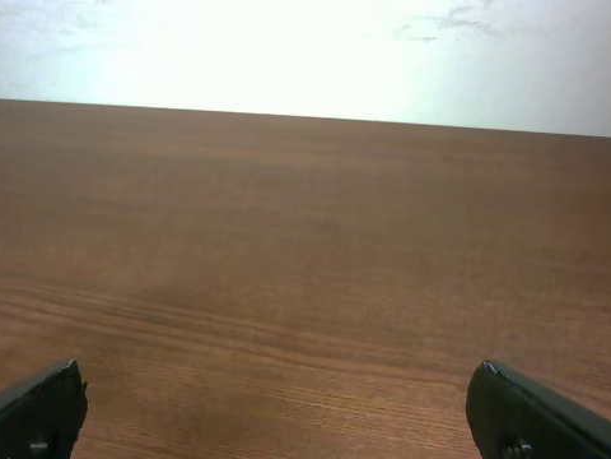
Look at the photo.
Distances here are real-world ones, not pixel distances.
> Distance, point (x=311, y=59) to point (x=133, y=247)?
It comes to 35.8 cm.
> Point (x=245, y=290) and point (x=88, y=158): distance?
~30.8 cm
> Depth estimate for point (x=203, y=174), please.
Point (x=203, y=174) sits about 47.4 cm away.
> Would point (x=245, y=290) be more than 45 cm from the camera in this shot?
No
